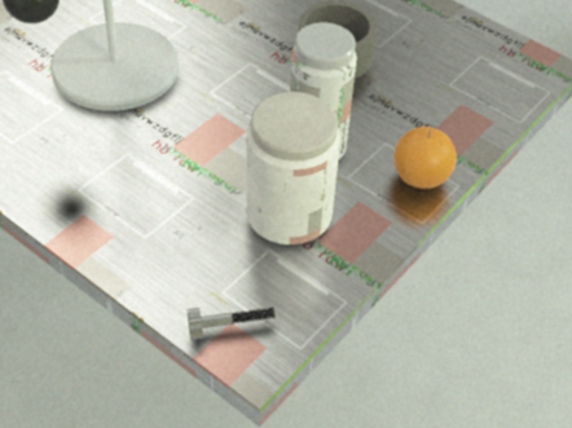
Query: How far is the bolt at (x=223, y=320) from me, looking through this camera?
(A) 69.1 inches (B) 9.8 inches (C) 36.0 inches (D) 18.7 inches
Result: C
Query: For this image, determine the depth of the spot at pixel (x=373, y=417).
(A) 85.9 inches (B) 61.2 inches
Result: B
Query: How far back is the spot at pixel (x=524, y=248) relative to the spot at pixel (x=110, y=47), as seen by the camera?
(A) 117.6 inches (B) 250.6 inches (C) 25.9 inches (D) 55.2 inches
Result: C
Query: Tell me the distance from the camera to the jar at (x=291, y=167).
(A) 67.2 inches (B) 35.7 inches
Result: B
